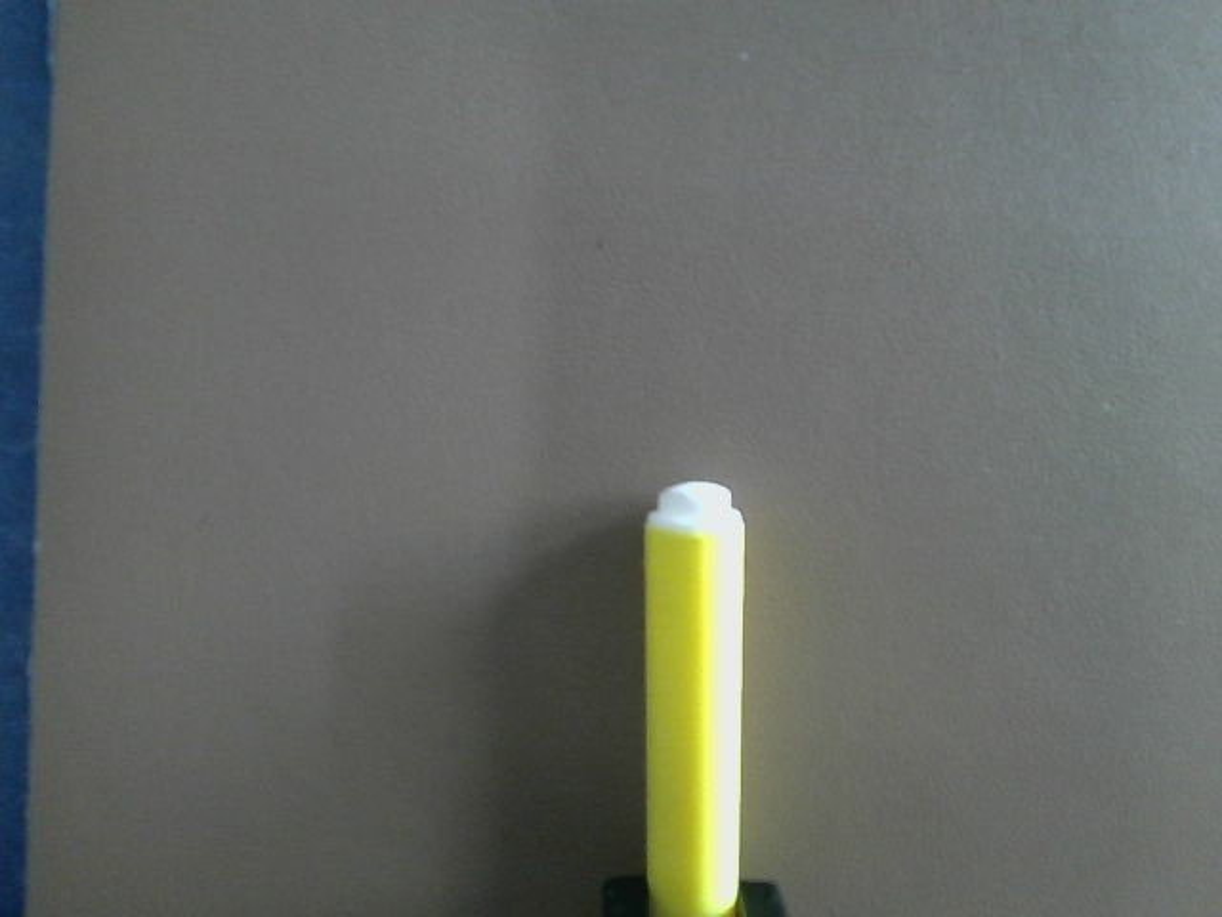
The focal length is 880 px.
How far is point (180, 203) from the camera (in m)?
0.145
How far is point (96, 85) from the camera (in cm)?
14.3
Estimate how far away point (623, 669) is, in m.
0.151
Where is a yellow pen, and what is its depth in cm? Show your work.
Position in the image: (694, 530)
Edge pixels: (646, 699), (739, 699)
Apparent span = 739 - 646 = 93 px
True span ≈ 1.4 cm
Depth = focal length · true span / apparent span = 880 · 1.4 / 93 = 13.2 cm
